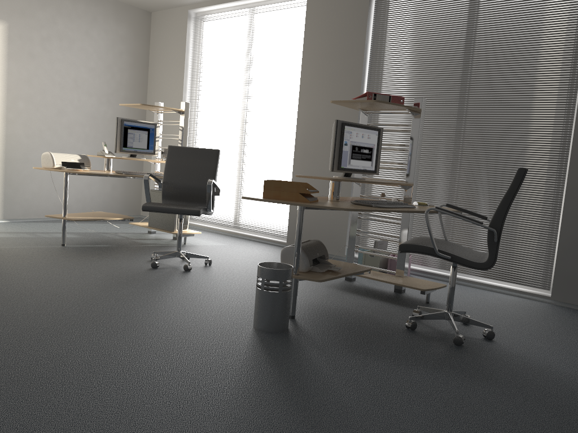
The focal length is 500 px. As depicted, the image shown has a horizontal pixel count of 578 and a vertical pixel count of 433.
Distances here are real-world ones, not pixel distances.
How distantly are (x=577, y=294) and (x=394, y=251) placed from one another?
5.43 ft

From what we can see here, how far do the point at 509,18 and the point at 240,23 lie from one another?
3.37 m

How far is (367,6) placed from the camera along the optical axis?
511cm

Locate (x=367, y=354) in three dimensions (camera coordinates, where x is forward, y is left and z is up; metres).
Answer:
(2.63, -0.41, -0.73)

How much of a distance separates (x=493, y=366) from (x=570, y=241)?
1970 millimetres

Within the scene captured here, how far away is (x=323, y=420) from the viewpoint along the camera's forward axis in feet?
6.24

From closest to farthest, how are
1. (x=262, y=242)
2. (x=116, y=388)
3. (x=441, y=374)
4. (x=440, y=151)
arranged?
(x=116, y=388), (x=441, y=374), (x=440, y=151), (x=262, y=242)

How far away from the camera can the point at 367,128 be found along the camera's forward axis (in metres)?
3.79

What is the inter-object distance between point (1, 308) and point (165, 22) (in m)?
5.31

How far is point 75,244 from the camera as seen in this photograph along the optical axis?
494 cm

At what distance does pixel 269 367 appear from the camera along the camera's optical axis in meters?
2.35

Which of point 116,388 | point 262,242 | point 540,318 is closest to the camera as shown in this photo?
point 116,388

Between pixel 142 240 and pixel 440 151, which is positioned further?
pixel 142 240

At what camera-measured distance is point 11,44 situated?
5828 millimetres

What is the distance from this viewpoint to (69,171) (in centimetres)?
463

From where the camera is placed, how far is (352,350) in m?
2.67

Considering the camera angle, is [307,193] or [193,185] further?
[193,185]

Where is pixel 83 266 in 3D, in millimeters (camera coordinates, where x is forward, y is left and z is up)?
(4067, 1667, -406)

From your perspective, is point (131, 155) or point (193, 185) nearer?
point (193, 185)

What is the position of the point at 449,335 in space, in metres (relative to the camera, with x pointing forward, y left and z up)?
(3.06, -0.98, -0.73)

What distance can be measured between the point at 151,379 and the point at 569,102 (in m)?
3.84

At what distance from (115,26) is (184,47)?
0.98m

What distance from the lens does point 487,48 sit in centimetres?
447
